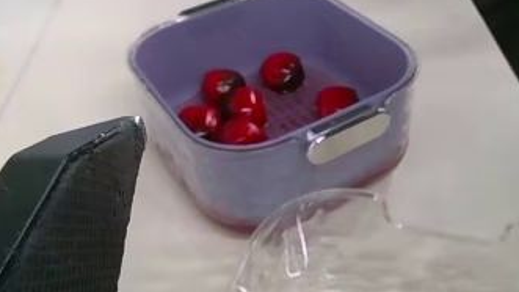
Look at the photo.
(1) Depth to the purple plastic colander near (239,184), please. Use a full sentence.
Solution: Relative to the camera, the purple plastic colander near (239,184) sits at a depth of 32.2 cm.
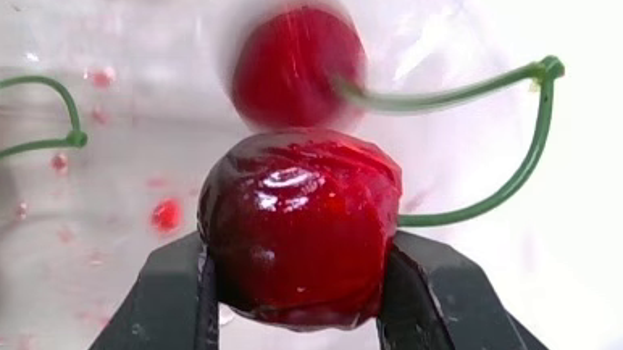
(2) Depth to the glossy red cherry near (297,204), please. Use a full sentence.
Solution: Relative to the camera, the glossy red cherry near (297,204) sits at a depth of 8.4 cm.
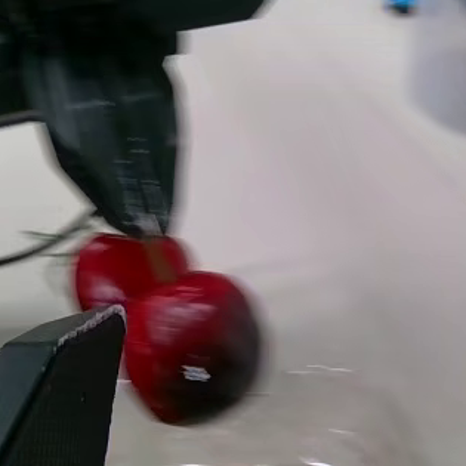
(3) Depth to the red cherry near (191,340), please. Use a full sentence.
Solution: Relative to the camera, the red cherry near (191,340) sits at a depth of 10.1 cm.
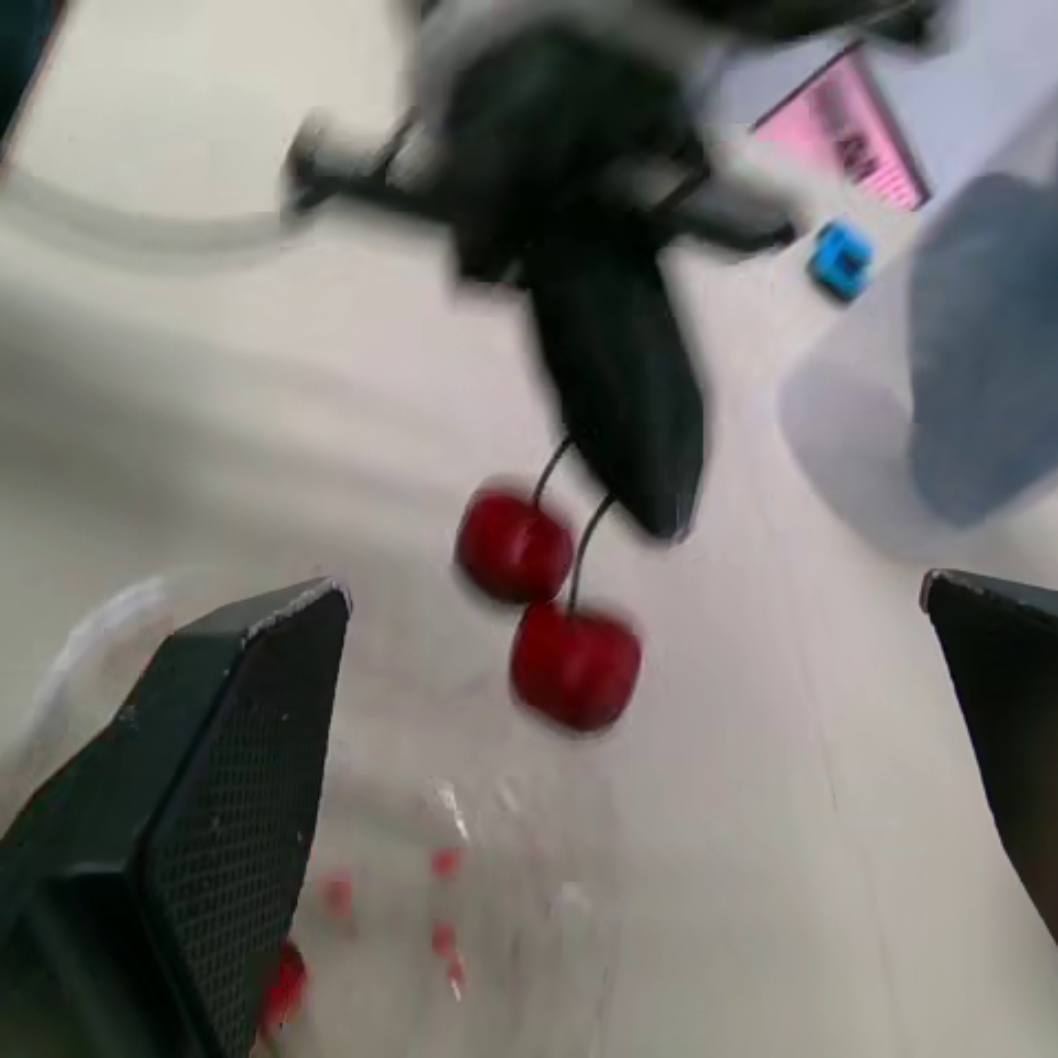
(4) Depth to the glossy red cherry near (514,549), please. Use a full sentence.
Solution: Relative to the camera, the glossy red cherry near (514,549) sits at a depth of 18.9 cm.
